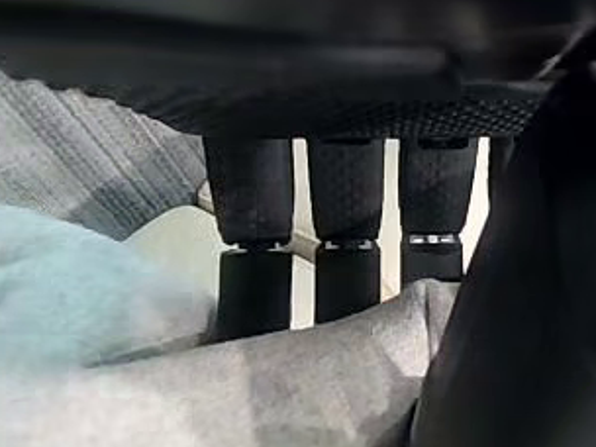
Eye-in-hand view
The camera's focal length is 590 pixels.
- As seen in the photo, which lies farther from the camera: point (440, 93) or point (432, 295)?
- point (432, 295)
- What is the distance between the camera and point (189, 110)?
- ~9cm
- Along the viewing direction, how far away is point (179, 442)?
- ~11cm
- Estimate the extra distance from the camera to point (279, 189) compared with point (544, 440).
- ~6cm
- What's the range from the camera to point (79, 204)?
- ~65cm
